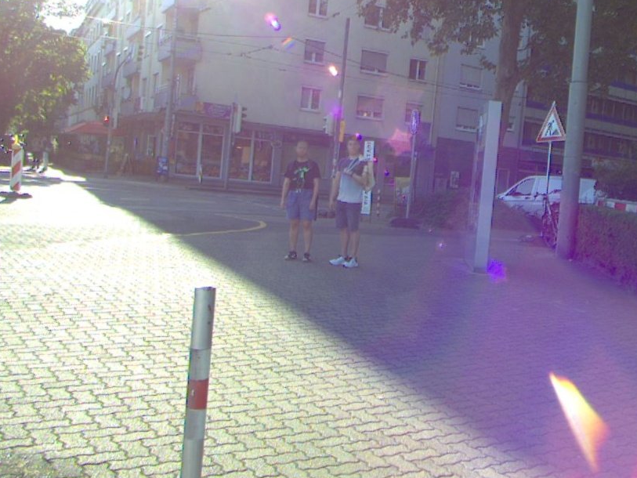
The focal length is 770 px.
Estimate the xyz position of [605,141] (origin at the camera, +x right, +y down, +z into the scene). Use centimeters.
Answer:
(2372, -777, 6140)

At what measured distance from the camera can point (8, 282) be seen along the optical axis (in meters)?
7.95

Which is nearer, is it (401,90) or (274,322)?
(274,322)

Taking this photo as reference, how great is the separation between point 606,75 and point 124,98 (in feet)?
134

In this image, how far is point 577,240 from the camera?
1336 centimetres

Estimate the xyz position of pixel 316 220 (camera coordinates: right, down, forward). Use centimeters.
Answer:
(0, -25, 1084)

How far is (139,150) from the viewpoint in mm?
53362

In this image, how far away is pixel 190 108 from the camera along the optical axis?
43668mm

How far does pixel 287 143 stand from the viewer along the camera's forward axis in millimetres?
46374

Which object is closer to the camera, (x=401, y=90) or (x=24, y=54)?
(x=24, y=54)

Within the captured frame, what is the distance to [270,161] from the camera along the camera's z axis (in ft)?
151

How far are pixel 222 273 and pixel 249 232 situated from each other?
5.62 meters

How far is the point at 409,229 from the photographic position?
1969 centimetres

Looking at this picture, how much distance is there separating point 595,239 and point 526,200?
525 inches

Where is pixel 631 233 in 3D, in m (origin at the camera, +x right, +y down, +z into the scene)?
(4.11, -0.08, 9.70)

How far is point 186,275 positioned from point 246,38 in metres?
37.5

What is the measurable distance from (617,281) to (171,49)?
3618cm

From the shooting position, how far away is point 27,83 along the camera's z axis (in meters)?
42.5

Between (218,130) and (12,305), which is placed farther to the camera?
(218,130)

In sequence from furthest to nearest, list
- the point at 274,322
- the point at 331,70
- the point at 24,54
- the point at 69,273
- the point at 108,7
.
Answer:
the point at 108,7, the point at 331,70, the point at 24,54, the point at 69,273, the point at 274,322

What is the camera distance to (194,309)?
7206 millimetres

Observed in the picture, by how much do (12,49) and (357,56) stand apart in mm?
20107

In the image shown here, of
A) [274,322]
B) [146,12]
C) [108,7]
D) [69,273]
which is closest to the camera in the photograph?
[274,322]
